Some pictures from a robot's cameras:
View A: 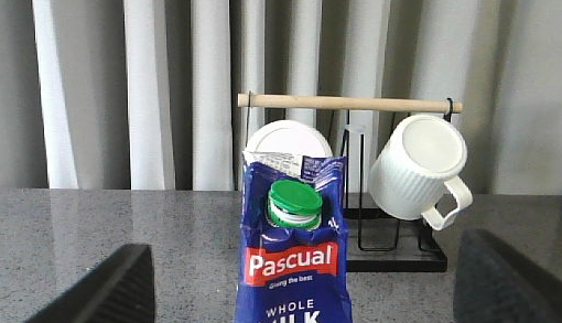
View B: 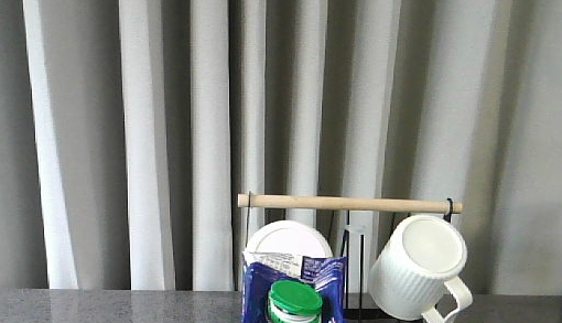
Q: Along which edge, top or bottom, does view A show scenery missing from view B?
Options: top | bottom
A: bottom
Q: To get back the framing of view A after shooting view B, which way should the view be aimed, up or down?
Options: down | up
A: down
